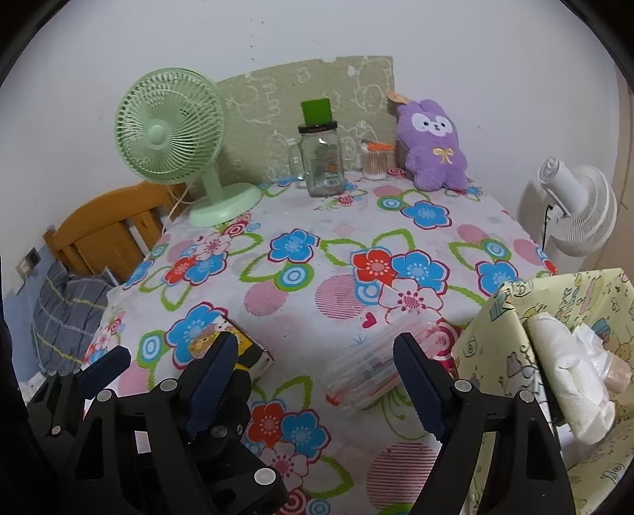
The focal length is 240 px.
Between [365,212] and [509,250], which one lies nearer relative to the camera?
[509,250]

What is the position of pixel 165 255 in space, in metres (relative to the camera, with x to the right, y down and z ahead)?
(-0.281, -0.030, 0.397)

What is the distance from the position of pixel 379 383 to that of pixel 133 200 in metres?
0.76

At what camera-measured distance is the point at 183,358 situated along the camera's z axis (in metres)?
0.23

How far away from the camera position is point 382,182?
0.47 metres

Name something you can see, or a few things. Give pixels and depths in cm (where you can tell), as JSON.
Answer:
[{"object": "white fan", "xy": [575, 206]}, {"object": "pale yellow cartoon-print box", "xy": [511, 337], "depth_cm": 9.3}, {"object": "clear-wrapped pink-and-white pack", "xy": [367, 374]}]

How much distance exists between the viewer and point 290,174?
0.56 metres

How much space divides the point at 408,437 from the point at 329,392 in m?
0.08

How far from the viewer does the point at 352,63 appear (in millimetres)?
377

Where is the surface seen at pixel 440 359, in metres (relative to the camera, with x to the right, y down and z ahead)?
(0.111, 0.078, 0.186)

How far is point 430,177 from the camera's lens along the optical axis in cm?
40.0

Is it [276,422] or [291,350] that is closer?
[276,422]

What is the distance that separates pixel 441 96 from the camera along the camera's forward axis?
1.323 ft

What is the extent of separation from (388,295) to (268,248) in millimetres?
187

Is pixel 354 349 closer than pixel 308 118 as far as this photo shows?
Yes

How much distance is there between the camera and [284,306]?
26.3 centimetres

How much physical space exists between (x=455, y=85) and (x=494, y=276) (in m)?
0.48

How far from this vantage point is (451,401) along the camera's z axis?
6.3 cm
